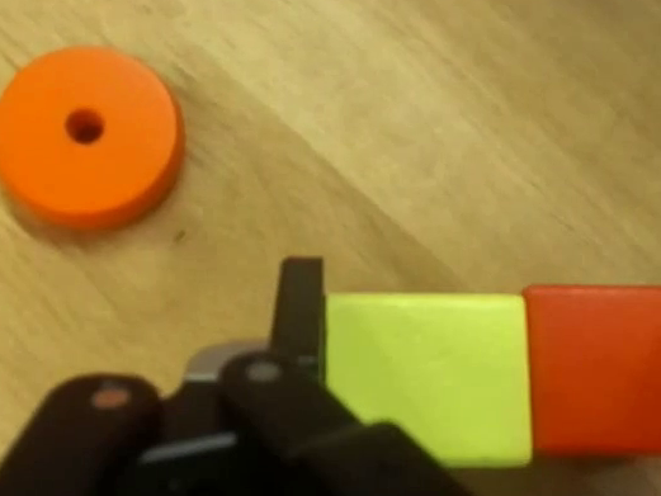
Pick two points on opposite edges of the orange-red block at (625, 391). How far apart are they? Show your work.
Actual span ≈ 2.9 cm
Opposite edges: (622, 287), (627, 454)
Span in pixels = √((627 - 622)² + (454 - 287)²) = 167 px
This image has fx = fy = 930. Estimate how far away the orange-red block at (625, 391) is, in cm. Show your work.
Depth = focal length × actual span / span in pixels = 930 × 2.9 / 167 = 16.1 cm
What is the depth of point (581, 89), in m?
0.21
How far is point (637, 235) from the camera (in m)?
0.20
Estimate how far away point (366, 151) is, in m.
0.20
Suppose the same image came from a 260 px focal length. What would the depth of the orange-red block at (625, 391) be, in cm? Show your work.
Depth = focal length × actual span / span in pixels = 260 × 2.9 / 167 = 4.5 cm
